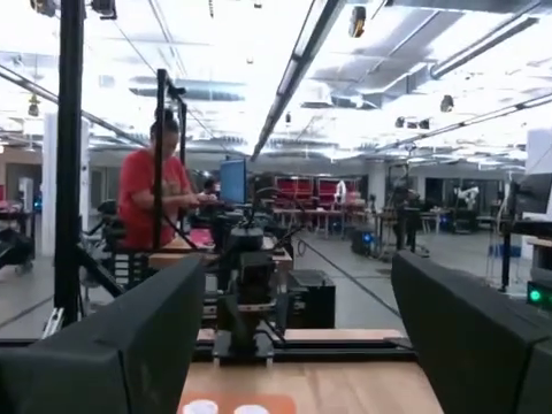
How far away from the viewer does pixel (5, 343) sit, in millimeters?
826 mm
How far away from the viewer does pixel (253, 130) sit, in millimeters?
6129 mm
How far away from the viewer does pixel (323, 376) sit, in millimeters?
754 mm
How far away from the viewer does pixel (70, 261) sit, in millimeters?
772 mm
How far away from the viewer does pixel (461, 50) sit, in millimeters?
4920 mm
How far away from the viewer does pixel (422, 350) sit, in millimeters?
94 mm
